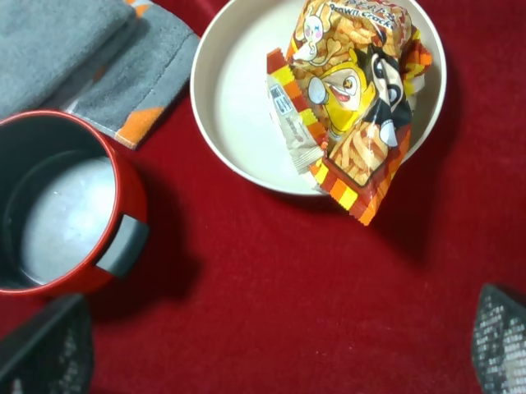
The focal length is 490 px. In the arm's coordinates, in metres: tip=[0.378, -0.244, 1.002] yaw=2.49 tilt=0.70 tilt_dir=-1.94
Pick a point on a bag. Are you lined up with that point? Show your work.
Bag: at (353, 91)
Where the gripper would land if lowered straight down: (351, 336)
Gap right in the image ≈ 0.014 m
Gap up in the image ≈ 0.188 m
Image right, in the arm's axes = (cos(yaw), sin(yaw)) = (cos(2.49), sin(2.49)) = (-0.795, 0.606)
Image up, in the arm's axes = (-sin(yaw), cos(yaw)) = (-0.606, -0.795)
Move = gap right * image right + gap up * image up = 0.014 * (-0.795, 0.606) + 0.188 * (-0.606, -0.795) = (-0.125, -0.141) m
New position = tip + move = (0.378, -0.244) + (-0.125, -0.141) = (0.253, -0.385) m
Distance to move = sqrt((-0.125)^2 + (-0.141)^2) = 0.188 m
Lined up (within 0.02 m)? 0.188 >= 0.02, so no
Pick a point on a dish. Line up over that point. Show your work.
Dish: at (231, 91)
Where the gripper would land if lowered straight down: (351, 336)
Gap right in the image ≈ -0.096 m
Gap up in the image ≈ 0.215 m
Image right, in the arm's axes = (cos(yaw), sin(yaw)) = (cos(2.49), sin(2.49)) = (-0.795, 0.606)
Image up, in the arm's axes = (-sin(yaw), cos(yaw)) = (-0.606, -0.795)
Move = gap right * image right + gap up * image up = -0.096 * (-0.795, 0.606) + 0.215 * (-0.606, -0.795) = (-0.054, -0.229) m
New position = tip + move = (0.378, -0.244) + (-0.054, -0.229) = (0.324, -0.473) m
Distance to move = sqrt((-0.054)^2 + (-0.229)^2) = 0.235 m
Lined up before moving (within 0.02 m)? 0.235 >= 0.02, so no
